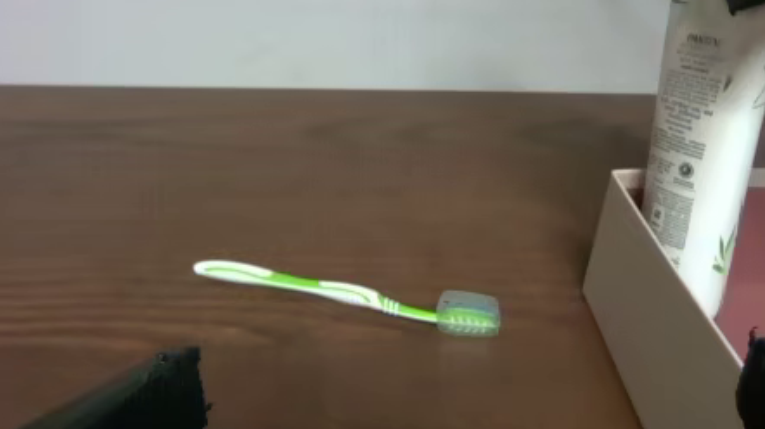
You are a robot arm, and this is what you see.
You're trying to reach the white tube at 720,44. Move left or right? Going by the photo, right.
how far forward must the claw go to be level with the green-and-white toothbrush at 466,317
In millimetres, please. I'd say 180 millimetres.
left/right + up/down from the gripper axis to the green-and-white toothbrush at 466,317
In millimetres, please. Shift 4 millimetres right and 142 millimetres down.
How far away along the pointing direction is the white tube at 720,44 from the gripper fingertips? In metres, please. 0.176 metres.
